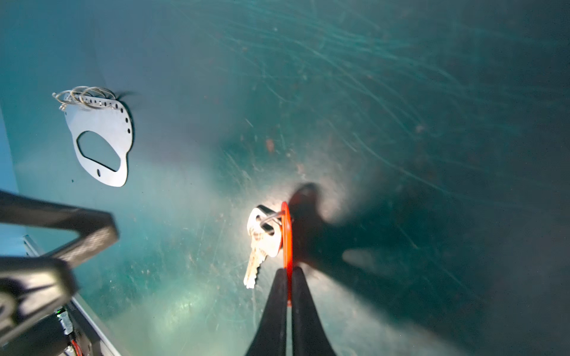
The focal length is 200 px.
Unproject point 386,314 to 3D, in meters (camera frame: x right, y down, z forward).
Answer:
(0.045, 0.064, 0.090)

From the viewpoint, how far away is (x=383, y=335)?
92mm

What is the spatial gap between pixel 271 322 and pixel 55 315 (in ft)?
1.672

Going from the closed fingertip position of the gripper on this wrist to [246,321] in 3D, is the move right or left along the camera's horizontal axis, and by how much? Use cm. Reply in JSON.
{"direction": "left", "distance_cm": 2.7}

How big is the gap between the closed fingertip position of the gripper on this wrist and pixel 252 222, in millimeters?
35

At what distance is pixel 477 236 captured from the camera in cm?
7.1

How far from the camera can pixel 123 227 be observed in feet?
0.680

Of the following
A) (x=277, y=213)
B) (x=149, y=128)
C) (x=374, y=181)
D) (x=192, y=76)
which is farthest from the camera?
(x=149, y=128)

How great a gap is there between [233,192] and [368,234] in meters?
0.079

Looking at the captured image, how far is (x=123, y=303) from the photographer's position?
0.777 feet

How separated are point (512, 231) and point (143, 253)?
25.8cm

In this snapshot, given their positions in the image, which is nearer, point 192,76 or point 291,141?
point 291,141

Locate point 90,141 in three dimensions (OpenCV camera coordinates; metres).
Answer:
(-0.215, -0.021, 0.217)

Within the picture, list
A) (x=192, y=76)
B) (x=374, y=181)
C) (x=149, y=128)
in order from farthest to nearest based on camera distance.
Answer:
(x=149, y=128), (x=192, y=76), (x=374, y=181)

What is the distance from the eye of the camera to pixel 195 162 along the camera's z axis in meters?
0.138

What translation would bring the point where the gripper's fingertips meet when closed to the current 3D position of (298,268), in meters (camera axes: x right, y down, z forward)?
(0.006, -0.007, -0.007)

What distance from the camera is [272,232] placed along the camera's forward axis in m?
0.110

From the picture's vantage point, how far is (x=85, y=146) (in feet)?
0.739

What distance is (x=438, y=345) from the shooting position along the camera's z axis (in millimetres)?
82

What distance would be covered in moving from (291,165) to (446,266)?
73 mm

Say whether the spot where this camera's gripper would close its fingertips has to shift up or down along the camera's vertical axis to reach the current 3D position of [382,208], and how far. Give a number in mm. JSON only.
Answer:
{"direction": "up", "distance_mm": 32}

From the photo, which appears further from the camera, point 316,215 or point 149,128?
point 149,128

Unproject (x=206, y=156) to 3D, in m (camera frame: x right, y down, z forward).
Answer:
(-0.054, -0.004, 0.132)

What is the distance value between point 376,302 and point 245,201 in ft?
0.268

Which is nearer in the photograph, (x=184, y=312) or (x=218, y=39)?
(x=218, y=39)

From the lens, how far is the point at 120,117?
17.6 cm

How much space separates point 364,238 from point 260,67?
9.3cm
